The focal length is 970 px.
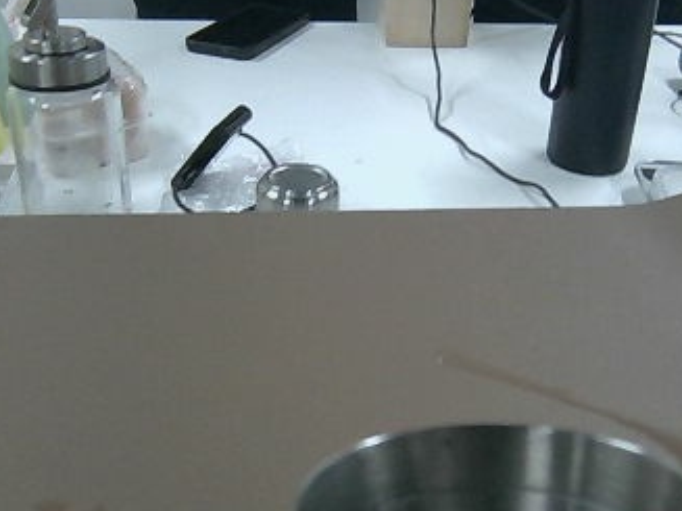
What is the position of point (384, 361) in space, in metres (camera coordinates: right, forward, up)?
(0.018, 0.398, -0.044)

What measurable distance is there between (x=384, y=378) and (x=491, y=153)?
1.613ft

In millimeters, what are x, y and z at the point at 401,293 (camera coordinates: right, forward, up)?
(28, 445, -17)

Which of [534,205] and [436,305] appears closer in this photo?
[436,305]

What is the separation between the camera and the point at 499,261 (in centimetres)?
47.2

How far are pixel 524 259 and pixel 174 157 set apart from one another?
1.389 ft

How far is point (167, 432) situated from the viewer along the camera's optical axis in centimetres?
35.8

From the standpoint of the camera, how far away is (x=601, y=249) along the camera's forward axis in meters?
0.485

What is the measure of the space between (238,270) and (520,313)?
133mm

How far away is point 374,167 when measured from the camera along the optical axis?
0.813 metres

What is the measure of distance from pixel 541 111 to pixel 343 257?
52.3 cm

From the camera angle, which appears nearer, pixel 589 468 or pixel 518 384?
pixel 589 468

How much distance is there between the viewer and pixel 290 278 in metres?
0.454

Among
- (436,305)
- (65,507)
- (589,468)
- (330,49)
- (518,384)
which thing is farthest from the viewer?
(330,49)

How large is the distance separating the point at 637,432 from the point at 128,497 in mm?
188

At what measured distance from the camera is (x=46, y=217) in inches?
19.61

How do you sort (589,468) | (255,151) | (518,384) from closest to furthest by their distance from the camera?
(589,468), (518,384), (255,151)

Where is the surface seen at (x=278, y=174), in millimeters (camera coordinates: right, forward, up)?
(-42, 671, 55)

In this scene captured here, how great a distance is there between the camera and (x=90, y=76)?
0.532 m

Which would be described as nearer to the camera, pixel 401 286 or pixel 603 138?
pixel 401 286

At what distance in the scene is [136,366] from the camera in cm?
39.2

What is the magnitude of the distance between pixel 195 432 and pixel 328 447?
0.050m

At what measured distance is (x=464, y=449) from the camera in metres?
0.208
